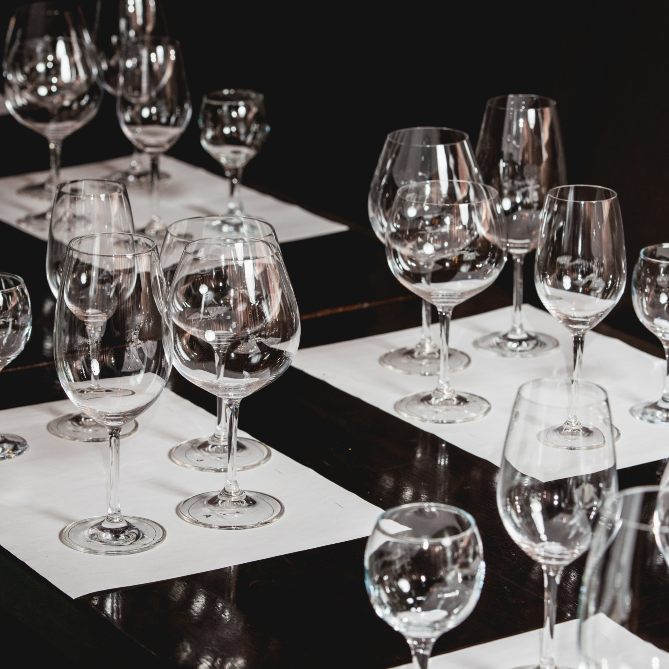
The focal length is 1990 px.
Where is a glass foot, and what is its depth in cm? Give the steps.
Pixel: (230, 511)
Edges: (176, 511), (282, 511)
Apparent size = 282 - 176 = 106 px
True size ≈ 7.4 cm
Distance from the camera = focal length × true size / apparent size = 1990 × 7.4 / 106 = 138.9 cm
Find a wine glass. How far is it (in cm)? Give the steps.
Pixel: (114, 362)
Edges: (111, 232), (114, 554)
Apparent size = √((114 - 111)² + (554 - 232)²) = 322 px
True size ≈ 21.3 cm
Distance from the camera = focal length × true size / apparent size = 1990 × 21.3 / 322 = 131.6 cm
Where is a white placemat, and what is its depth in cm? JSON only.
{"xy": [146, 492], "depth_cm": 143.0}
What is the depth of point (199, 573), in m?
1.31
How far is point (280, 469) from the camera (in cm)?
146.9
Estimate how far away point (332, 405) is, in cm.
159.6
